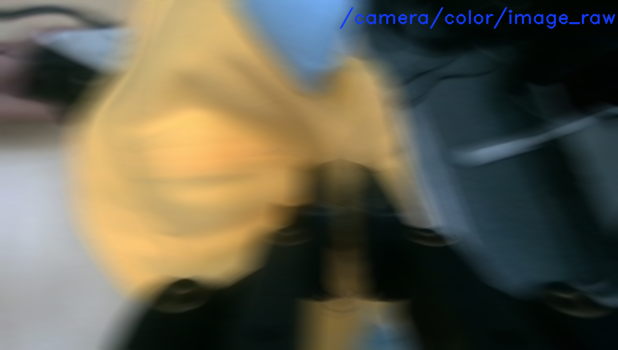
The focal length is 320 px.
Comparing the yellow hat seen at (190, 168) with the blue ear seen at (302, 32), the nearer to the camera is the blue ear.
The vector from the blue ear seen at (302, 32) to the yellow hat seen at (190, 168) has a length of 74 mm.
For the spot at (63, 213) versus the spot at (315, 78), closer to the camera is the spot at (315, 78).
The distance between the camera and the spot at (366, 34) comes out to 1396 mm.
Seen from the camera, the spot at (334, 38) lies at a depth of 87 mm.
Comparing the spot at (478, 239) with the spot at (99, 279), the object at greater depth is the spot at (478, 239).
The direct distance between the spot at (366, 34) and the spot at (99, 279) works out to 1373 mm.
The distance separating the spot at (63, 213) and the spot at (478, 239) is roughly 1413 mm.
